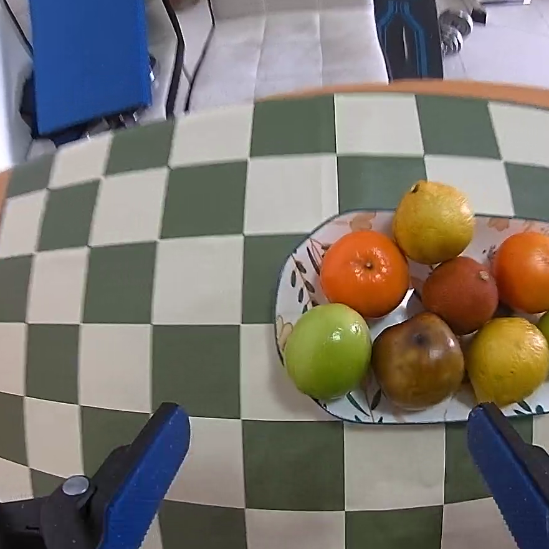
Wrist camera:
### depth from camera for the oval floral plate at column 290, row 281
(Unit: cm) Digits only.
28

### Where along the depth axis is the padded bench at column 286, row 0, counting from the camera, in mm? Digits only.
716

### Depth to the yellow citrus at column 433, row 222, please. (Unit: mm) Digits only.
232

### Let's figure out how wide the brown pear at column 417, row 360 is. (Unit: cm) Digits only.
6

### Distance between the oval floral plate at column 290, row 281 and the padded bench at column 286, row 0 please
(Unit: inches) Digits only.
33

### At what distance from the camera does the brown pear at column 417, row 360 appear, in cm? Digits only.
22

